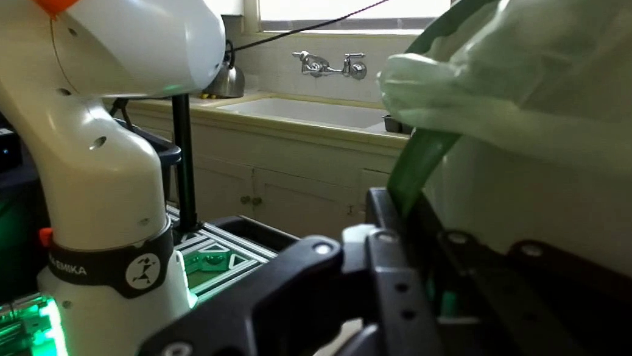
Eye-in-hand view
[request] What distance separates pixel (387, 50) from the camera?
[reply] 145.2 centimeters
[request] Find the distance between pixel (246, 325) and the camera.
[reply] 9.2 centimeters
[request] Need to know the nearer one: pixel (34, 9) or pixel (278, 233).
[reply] pixel (34, 9)
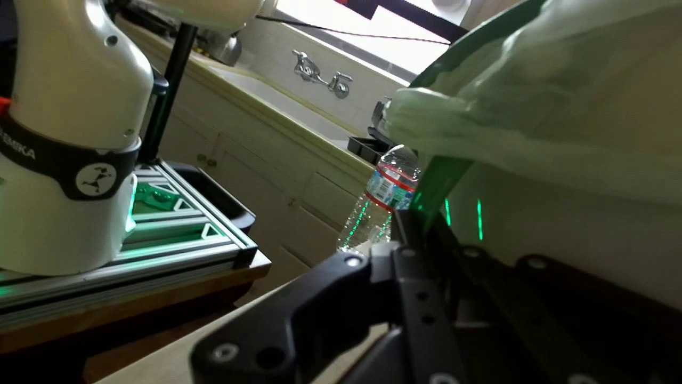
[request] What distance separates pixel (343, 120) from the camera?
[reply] 152.6 centimeters
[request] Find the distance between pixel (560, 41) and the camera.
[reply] 10.5 centimeters
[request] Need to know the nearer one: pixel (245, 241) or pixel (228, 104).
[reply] pixel (245, 241)
